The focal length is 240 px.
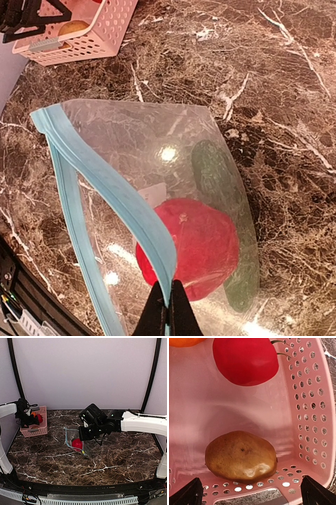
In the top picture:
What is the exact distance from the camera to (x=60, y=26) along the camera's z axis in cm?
42.4

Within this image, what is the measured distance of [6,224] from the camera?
37.9cm

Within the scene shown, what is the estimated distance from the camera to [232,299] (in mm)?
230

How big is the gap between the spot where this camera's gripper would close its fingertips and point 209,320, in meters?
0.191

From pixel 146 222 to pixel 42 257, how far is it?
0.342 m

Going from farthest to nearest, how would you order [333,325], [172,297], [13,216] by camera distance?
[13,216]
[333,325]
[172,297]

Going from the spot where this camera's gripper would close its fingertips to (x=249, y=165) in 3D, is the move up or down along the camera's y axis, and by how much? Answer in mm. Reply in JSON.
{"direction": "up", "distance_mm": 55}

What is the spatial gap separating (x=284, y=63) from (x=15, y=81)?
0.575 meters

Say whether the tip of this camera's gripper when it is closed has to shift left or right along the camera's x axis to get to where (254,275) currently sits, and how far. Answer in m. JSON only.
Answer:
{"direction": "right", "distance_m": 0.093}

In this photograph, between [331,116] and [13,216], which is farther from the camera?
[13,216]

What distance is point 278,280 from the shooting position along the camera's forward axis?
0.221 meters

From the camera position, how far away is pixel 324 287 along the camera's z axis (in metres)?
0.200

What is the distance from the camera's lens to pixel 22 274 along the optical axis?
1.129ft

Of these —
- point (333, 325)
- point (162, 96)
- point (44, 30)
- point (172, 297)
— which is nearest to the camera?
point (172, 297)

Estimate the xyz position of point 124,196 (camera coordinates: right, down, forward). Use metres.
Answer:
(-0.016, 0.011, 0.087)

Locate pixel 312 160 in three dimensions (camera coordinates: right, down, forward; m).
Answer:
(0.158, -0.009, 0.232)

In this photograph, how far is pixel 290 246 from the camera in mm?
224

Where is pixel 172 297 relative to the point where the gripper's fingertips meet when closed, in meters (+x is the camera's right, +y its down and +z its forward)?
(0.002, -0.006, -0.016)

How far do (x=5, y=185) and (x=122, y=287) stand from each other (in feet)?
1.017

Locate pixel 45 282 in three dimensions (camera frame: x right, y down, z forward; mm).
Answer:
(-197, 185, 323)

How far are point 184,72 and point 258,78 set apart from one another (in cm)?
9.9

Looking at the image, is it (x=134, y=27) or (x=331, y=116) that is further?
(x=134, y=27)

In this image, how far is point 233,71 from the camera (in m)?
0.281

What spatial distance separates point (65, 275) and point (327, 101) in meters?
0.425

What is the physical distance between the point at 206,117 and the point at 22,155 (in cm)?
34.0

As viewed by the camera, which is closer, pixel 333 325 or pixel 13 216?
pixel 333 325

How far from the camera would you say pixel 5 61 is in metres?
0.446
